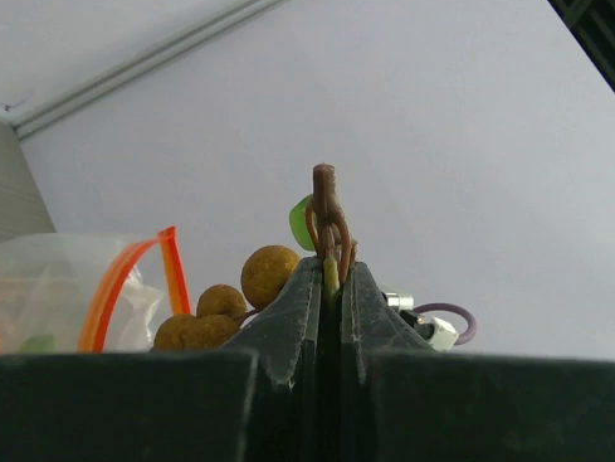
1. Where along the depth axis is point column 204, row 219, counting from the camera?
83.2 cm
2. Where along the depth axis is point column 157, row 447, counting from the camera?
3.2 cm
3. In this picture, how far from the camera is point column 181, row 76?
87.8 cm
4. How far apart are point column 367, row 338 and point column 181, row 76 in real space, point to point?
87.5 cm
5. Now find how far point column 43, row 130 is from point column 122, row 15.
26.5 cm
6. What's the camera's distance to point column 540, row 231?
77.3 cm
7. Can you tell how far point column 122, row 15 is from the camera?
77.0 cm
